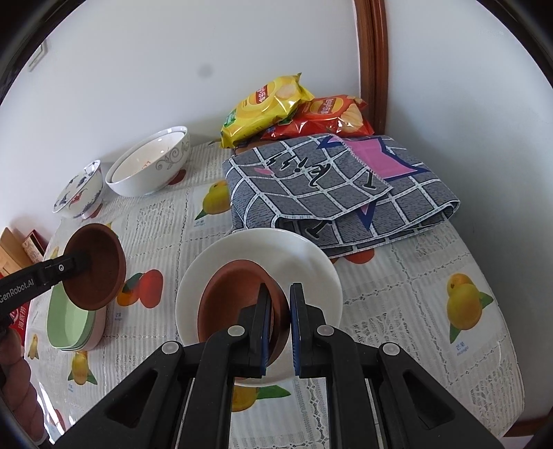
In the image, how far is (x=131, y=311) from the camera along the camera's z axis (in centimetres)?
20.3

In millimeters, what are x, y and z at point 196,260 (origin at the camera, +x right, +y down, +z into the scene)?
(-70, 20, 166)

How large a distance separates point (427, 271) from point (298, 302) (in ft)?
0.57

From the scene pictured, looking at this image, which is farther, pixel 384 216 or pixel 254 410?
pixel 384 216

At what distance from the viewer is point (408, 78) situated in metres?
0.30

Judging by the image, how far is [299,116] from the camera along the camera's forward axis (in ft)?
1.09

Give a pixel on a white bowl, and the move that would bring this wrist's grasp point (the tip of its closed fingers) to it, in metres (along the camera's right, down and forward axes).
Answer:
(262,249), offset (-0.016, -0.025, 0.049)

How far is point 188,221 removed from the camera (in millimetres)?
282

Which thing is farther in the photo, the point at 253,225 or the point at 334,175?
the point at 334,175

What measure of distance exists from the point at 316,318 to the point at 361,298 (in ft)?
0.38

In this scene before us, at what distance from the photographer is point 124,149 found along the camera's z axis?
0.41 metres

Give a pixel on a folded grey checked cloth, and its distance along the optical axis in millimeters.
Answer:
(328,186), 242 millimeters

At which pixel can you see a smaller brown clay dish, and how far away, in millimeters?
(235, 300), 122 millimeters

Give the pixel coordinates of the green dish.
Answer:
(69, 325)

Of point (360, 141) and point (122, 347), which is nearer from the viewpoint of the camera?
point (122, 347)

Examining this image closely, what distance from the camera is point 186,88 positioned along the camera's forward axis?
13.97 inches

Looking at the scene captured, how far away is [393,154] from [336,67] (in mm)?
324

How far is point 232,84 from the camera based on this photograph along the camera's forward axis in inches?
14.86

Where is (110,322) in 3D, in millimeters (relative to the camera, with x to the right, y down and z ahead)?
(-223, 113, 194)

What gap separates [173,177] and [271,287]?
33.9 centimetres

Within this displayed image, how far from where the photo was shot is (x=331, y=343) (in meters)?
0.07
